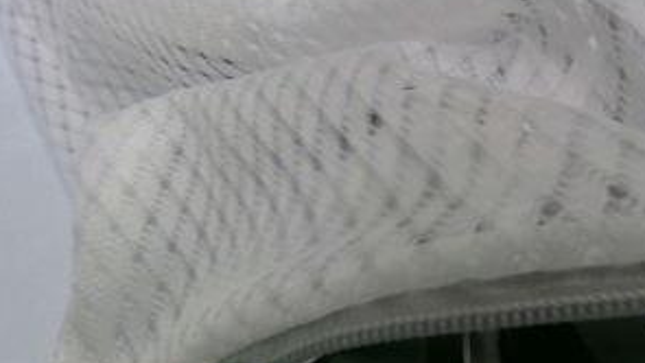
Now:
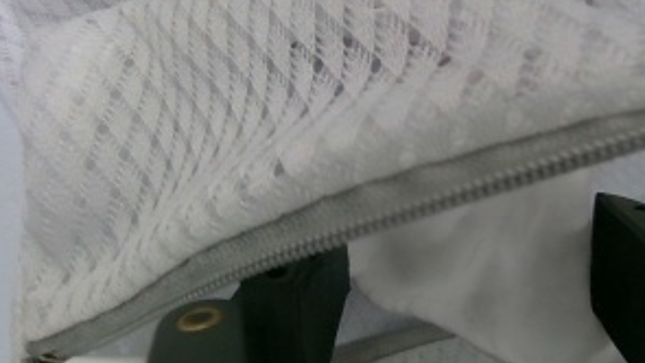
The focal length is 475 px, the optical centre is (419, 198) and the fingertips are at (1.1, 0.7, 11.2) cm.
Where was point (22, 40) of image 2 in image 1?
[82, 110]
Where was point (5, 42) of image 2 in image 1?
[66, 111]
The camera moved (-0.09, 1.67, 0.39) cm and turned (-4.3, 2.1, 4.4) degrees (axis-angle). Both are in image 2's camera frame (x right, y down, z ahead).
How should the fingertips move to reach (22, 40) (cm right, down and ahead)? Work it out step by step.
In image 1: (82, 110)
Lens distortion: small
With the camera's turn undone = (82, 110) rotated by (4.3, -2.1, -4.4) degrees = (42, 98)
Disparity in y = 98 − 40 = 58 px
Pixels from centre = 98 − 198 = -100 px
Depth = (focal length × move down − pixels from centre × move ahead) / disparity = (475 × 1.67 − (-100) × 0.39) / 58 = (793.25 − (-39)) / 58 = 832.25 / 58 = 14.3 cm
Right of the camera ≈ -12.1 cm
Down from the camera ≈ -4.8 cm
From the fingertips = (right, down, depth) − fingertips = (-12.1, -4.8, 14.3) − (1.1, 0.7, 11.2) = (-13.2, -5.5, 3.1) cm
Between the fingers? no
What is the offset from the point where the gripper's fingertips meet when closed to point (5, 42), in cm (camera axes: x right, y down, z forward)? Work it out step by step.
In image 1: (66, 111)
Lens distortion: small
With the camera's turn undone = (66, 111) rotated by (4.3, -2.1, -4.4) degrees = (25, 100)
Disparity in y = 100 − 42 = 58 px
Pixels from centre = 100 − 198 = -98 px
Depth = (focal length × move down − pixels from centre × move ahead) / disparity = (475 × 1.67 − (-98) × 0.39) / 58 = (793.25 − (-38.22)) / 58 = 831.47 / 58 = 14.3 cm
Right of the camera = (x − centre x) × depth / focal length = (5 − 419) × 14.3 / 475 = -12.5 cm
Down from the camera = (y − centre y) × depth / focal length = (42 − 198) × 14.3 / 475 = -4.7 cm
From the fingertips = (right, down, depth) − fingertips = (-12.5, -4.7, 14.3) − (1.1, 0.7, 11.2) = (-13.6, -5.4, 3.1) cm
Between the fingers? no
